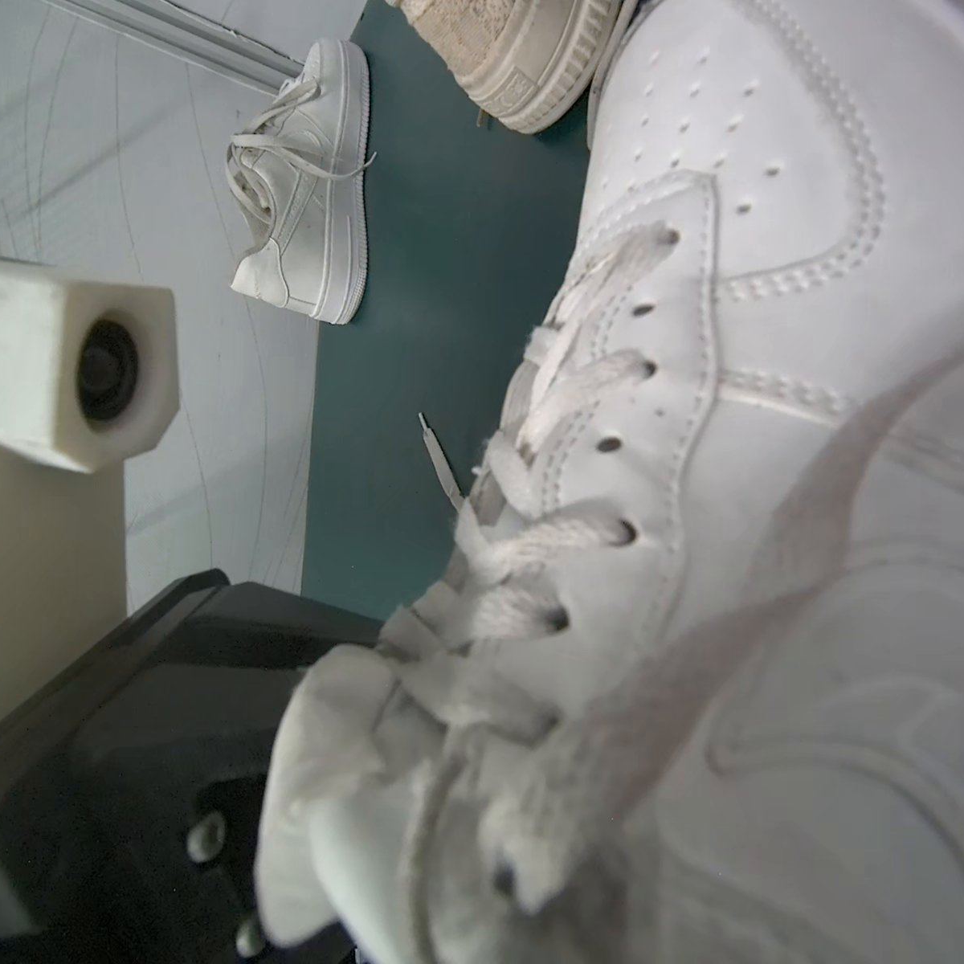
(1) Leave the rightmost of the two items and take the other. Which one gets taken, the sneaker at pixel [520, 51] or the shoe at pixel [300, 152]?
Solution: the shoe
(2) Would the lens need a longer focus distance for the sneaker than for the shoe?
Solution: no
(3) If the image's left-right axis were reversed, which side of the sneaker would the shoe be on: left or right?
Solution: right
